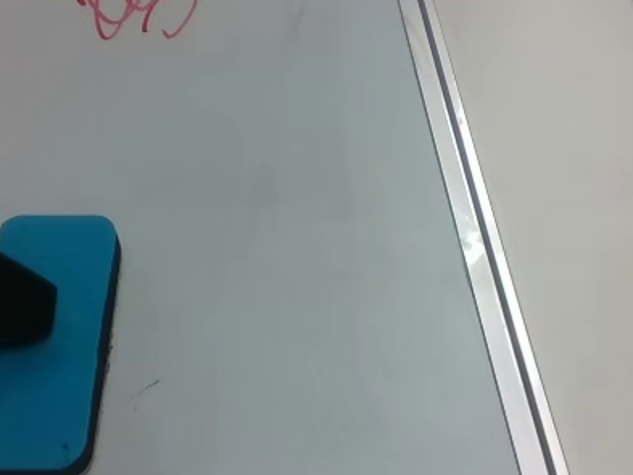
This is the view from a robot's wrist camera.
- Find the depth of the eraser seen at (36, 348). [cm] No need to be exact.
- 40 cm.
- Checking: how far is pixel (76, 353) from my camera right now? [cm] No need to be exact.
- 40 cm.
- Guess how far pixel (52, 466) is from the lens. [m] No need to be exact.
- 0.37 m.
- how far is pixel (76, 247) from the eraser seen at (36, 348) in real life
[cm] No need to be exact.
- 5 cm.
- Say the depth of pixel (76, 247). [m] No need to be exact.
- 0.43 m.
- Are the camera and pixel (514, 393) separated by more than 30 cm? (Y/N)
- Y.
